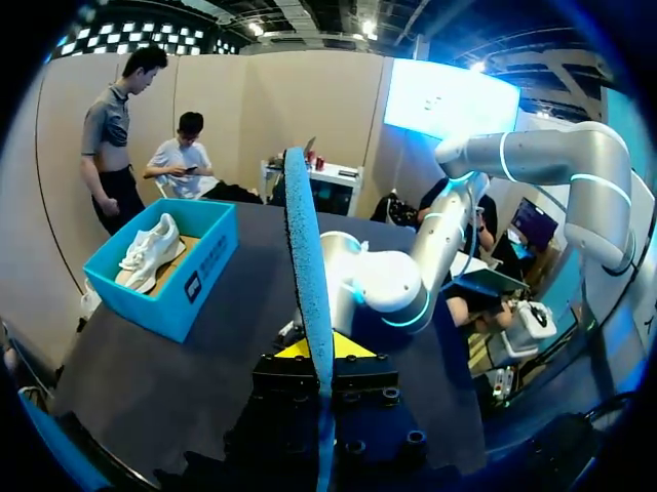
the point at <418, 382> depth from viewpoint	0.36m
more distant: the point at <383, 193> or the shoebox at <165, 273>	the point at <383, 193>
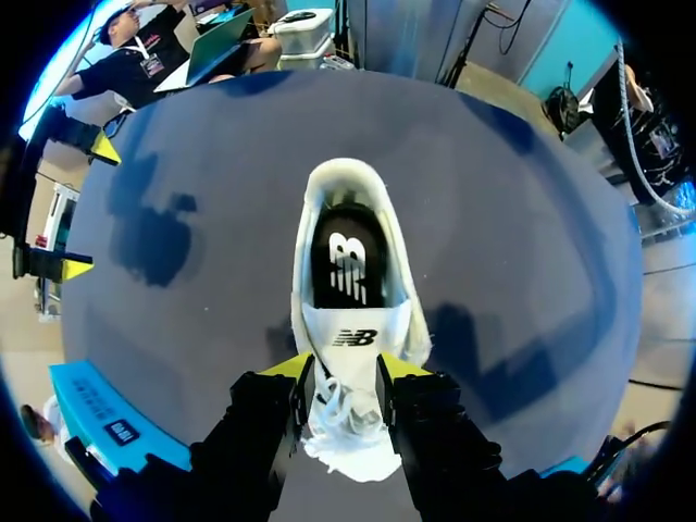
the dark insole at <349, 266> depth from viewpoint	0.19m
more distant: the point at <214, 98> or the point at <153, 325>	the point at <214, 98>
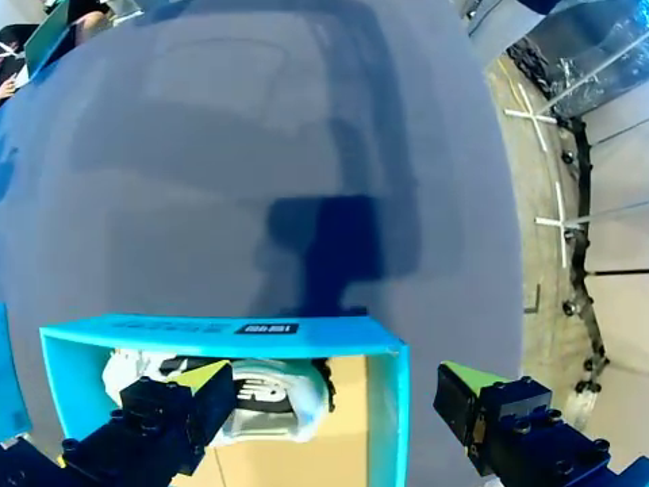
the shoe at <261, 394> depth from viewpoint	0.27m
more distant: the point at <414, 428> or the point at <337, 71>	the point at <337, 71>
